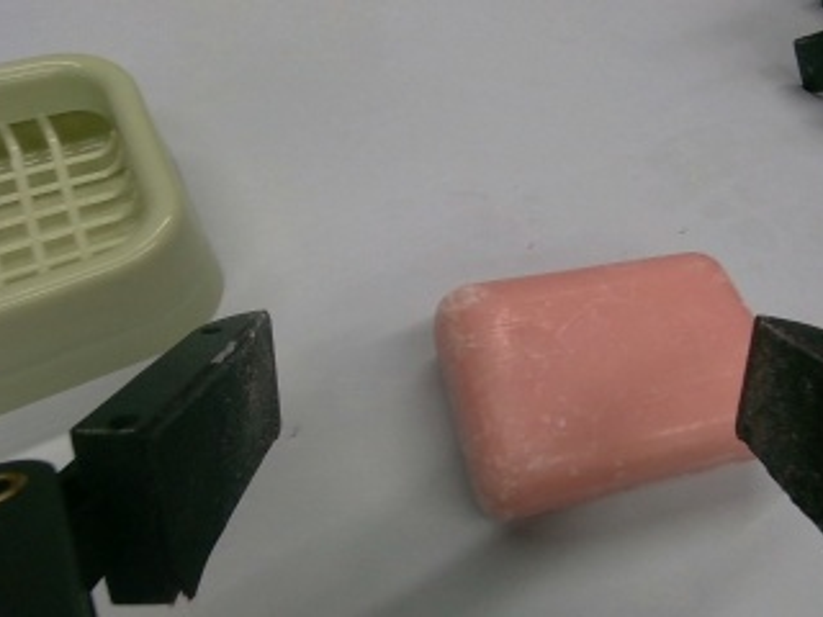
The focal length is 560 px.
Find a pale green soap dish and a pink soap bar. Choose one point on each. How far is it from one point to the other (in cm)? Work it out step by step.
Pale green soap dish: at (65, 276), depth ~ 11.7 cm
Pink soap bar: at (595, 353), depth ~ 12.2 cm
Difference in the image plane ~ 11.4 cm
Depth difference = 12.2 - 11.7 = 0.5 cm
Distance = sqrt(difference in the image plane**2 + depth difference**2) = sqrt(11.4**2 + 0.5**2) = 11.4 cm
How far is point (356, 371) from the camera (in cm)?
14.7
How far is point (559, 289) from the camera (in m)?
0.131
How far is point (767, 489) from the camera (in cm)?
14.1
